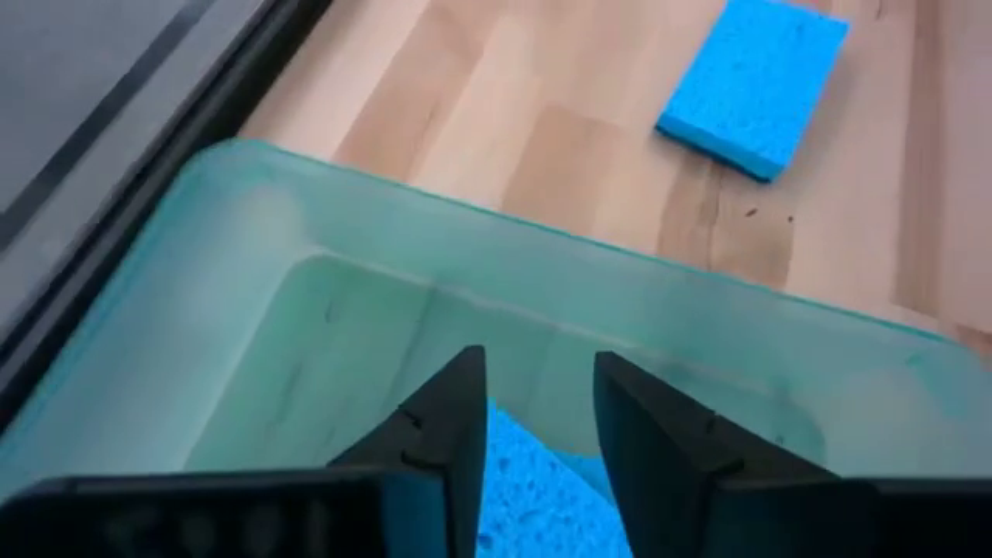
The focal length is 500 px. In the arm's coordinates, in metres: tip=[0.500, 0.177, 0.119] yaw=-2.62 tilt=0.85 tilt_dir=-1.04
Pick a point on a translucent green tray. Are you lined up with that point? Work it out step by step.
Translucent green tray: at (388, 310)
Where the gripper would land, going straight down: (533, 446)
Gap right in the picture ≈ -0.059 m
Gap up in the picture ≈ 0.056 m
Picture right, in the arm's axes = (cos(yaw), sin(yaw)) = (cos(-2.62), sin(-2.62)) = (-0.867, -0.498)
Picture up, in the arm's axes = (-sin(yaw), cos(yaw)) = (0.498, -0.867)
Move = gap right · picture right + gap up · picture up = -0.059 · (-0.867, -0.498) + 0.056 · (0.498, -0.867) = (0.079, -0.019) m
Goal = tip + move = (0.500, 0.177) + (0.079, -0.019) = (0.579, 0.158) m
Length of the move = √(0.079² + (-0.019)²) = 0.081 m
Lined up (within 0.02 m)? 0.081 ≥ 0.02, so no
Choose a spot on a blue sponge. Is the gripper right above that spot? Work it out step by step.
Blue sponge: at (533, 484)
Where the gripper would land, going straight down: (533, 446)
Gap right in the picture ≈ 0.000 m
Gap up in the picture ≈ -0.013 m
Picture right, in the arm's axes = (cos(yaw), sin(yaw)) = (cos(-2.62), sin(-2.62)) = (-0.867, -0.498)
Picture up, in the arm's axes = (-sin(yaw), cos(yaw)) = (0.498, -0.867)
Move = gap right · picture right + gap up · picture up = 0.000 · (-0.867, -0.498) + (-0.013) · (0.498, -0.867) = (-0.006, 0.011) m
Goal = tip + move = (0.500, 0.177) + (-0.006, 0.011) = (0.494, 0.188) m
Length of the move = √((-0.006)² + 0.011²) = 0.013 m
Lined up (within 0.02 m)? 0.013 < 0.02, so yes
